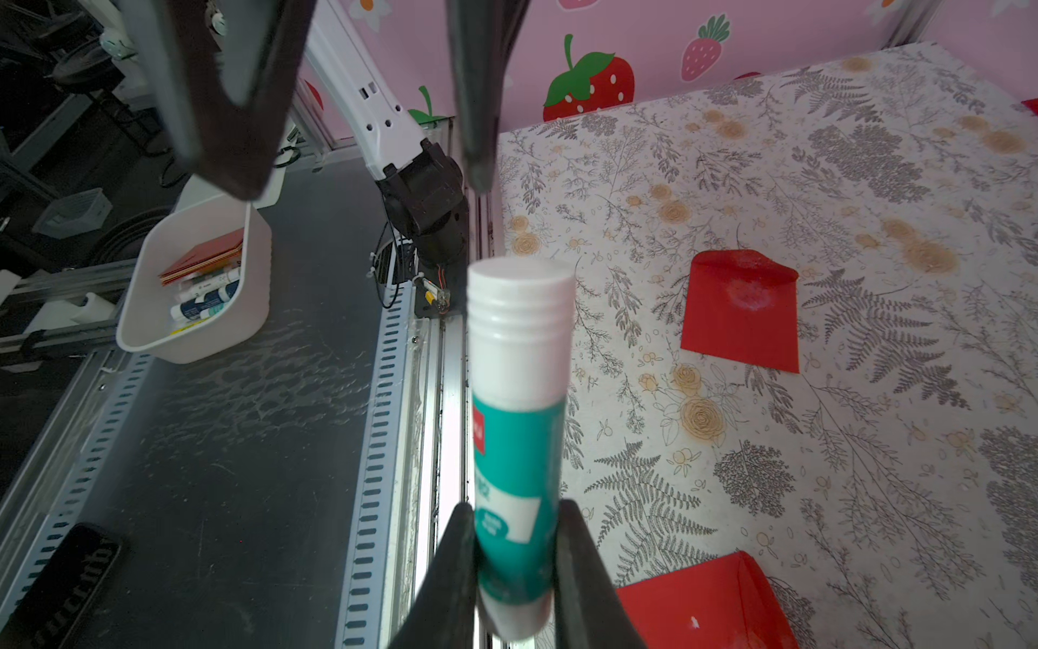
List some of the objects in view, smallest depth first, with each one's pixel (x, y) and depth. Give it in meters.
1. red envelope: [727, 602]; 0.270 m
2. red envelope: [741, 305]; 0.390 m
3. white plastic bin: [145, 325]; 0.443 m
4. red envelope: [217, 251]; 0.496 m

